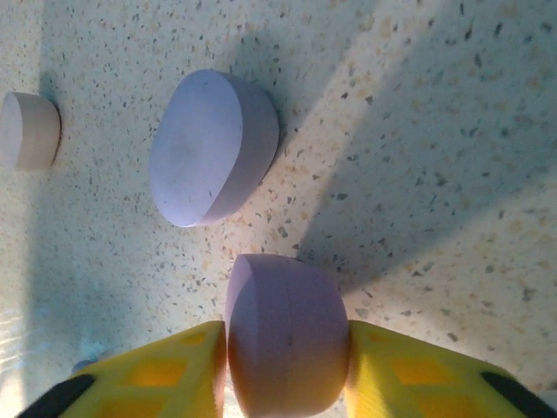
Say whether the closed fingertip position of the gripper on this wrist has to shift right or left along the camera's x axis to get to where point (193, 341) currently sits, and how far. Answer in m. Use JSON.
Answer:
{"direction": "left", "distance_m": 0.021}

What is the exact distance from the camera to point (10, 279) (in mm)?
347

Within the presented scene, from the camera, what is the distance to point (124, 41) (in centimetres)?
17.8

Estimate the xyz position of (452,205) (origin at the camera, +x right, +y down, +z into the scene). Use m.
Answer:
(0.047, -0.002, 0.093)

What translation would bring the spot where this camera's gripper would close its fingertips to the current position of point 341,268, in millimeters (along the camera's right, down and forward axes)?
(20, -16, 23)

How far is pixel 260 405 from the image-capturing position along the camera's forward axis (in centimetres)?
8.1

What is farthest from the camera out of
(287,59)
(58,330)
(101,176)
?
(58,330)

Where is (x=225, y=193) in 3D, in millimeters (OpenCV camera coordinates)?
(-18, -6, 116)

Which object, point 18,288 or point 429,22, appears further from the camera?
point 18,288

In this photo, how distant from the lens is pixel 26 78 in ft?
0.866

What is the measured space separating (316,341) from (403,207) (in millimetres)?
47

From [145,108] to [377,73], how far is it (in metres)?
0.122

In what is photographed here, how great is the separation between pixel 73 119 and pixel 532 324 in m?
0.260

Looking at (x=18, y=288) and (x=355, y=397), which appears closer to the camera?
(x=355, y=397)

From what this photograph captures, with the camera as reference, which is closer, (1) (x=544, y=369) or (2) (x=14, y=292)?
(1) (x=544, y=369)

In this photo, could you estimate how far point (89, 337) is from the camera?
246 millimetres

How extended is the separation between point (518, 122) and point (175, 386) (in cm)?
9.6

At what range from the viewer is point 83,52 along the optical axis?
20.6 centimetres

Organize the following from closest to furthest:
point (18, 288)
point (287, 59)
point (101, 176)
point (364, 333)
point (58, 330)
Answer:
point (364, 333)
point (287, 59)
point (101, 176)
point (58, 330)
point (18, 288)

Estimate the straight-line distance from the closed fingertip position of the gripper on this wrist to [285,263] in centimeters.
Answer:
2.1

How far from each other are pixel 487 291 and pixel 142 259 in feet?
0.548

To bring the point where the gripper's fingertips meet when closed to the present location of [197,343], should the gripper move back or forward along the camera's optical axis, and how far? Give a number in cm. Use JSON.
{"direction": "back", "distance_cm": 1.7}

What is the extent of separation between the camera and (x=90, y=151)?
0.704ft

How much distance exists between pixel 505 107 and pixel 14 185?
0.374 m

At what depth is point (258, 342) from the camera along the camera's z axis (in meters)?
0.081

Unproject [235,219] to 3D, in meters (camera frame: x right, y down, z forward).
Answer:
(-0.019, 0.003, 0.144)

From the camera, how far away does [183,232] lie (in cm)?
16.6
